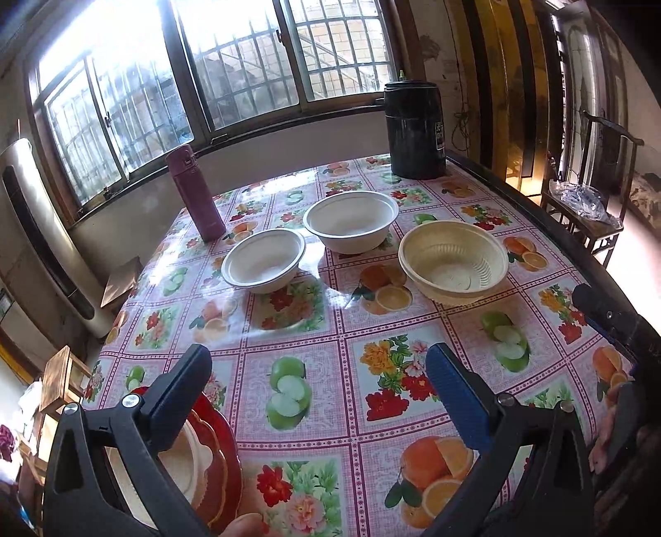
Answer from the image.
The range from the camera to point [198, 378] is 9 cm.
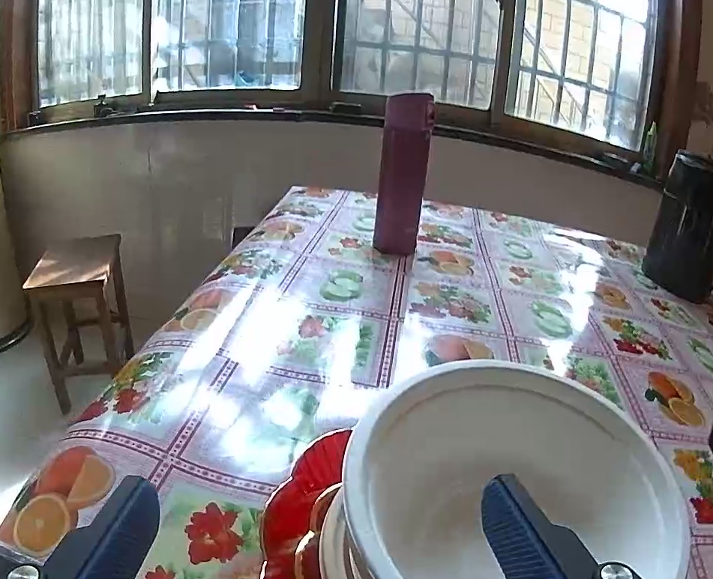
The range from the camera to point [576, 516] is 19 cm.
